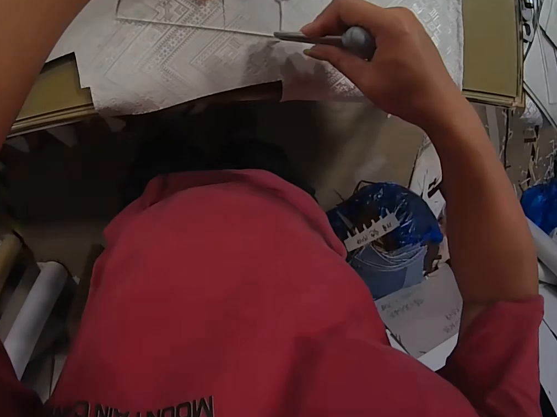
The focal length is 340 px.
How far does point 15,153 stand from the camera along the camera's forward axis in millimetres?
1026

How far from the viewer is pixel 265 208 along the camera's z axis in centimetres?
32.3

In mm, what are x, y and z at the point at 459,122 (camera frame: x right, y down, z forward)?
(139, -64, 224)

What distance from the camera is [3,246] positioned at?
109.2cm

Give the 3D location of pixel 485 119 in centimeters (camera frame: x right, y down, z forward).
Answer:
(107.9, -44.9, 145.8)

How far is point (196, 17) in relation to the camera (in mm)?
278

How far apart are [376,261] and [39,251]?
145.1 centimetres

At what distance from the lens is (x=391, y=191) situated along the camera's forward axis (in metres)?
1.401

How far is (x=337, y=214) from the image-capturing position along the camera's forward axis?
1441 millimetres

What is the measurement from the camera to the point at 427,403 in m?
0.173

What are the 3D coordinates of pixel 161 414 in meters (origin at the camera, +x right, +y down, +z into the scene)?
(-0.052, 0.099, 0.132)

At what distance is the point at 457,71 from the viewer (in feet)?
1.140

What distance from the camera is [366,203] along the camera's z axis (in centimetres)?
139.6

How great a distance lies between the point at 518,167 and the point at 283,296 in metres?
2.034
